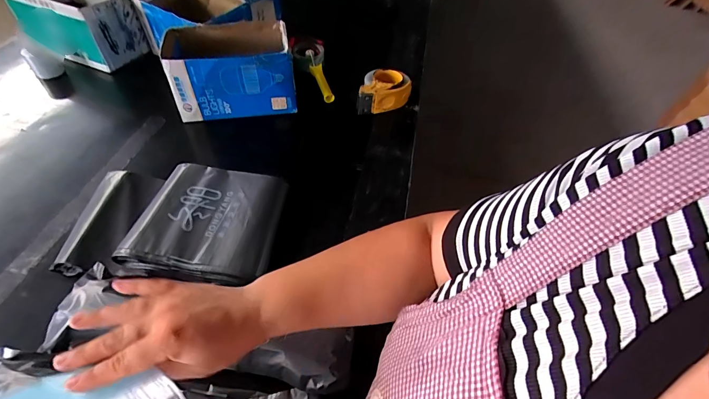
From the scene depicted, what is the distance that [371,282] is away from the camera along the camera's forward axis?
37.4 centimetres

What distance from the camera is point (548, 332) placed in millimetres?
209

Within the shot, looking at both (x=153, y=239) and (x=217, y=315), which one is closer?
(x=217, y=315)

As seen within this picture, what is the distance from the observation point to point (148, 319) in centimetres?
32.2

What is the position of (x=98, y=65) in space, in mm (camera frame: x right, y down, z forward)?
(-666, -348, 935)

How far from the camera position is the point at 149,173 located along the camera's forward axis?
69.7cm

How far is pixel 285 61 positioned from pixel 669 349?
0.771 m

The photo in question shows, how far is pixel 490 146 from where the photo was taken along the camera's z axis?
6.325 ft

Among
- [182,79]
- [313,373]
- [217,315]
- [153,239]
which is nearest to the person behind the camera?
[217,315]

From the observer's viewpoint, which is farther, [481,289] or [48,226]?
[48,226]

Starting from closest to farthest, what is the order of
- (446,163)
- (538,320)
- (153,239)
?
1. (538,320)
2. (153,239)
3. (446,163)

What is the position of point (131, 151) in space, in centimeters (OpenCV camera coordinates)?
(-47.2, -10.1, 76.1)

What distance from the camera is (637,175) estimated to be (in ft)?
0.715

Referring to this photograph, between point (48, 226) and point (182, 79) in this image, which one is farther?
point (182, 79)

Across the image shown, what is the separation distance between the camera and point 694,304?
0.165 metres

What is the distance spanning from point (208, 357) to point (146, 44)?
0.979 meters

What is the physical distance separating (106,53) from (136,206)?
506 mm

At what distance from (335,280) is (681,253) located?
27.1cm

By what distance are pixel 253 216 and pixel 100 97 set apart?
759 mm

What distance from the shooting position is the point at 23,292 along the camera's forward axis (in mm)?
554

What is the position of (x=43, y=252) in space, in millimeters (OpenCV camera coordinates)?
(-512, 87, 596)

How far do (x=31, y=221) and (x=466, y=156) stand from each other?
1.729 m

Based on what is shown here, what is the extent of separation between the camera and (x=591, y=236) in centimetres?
21.7
